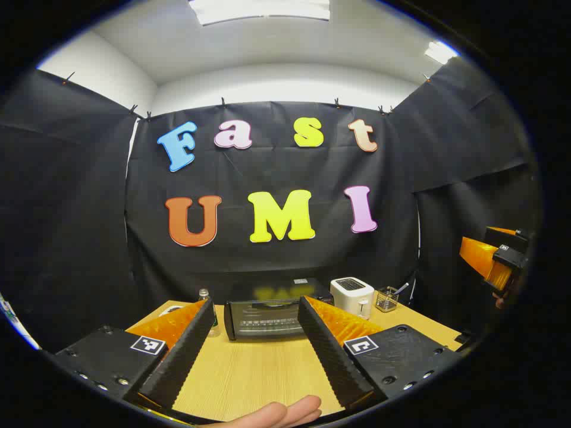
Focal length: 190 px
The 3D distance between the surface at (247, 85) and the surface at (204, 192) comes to one hundred three centimetres.
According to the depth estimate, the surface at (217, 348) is forty-two centimetres from the camera.
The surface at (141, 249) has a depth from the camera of seventy-nine centimetres.
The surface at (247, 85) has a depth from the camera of one hundred thirteen centimetres.
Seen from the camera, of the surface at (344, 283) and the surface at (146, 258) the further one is the surface at (146, 258).
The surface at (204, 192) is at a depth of ninety-one centimetres.
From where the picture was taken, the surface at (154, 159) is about eighty-seven centimetres away.
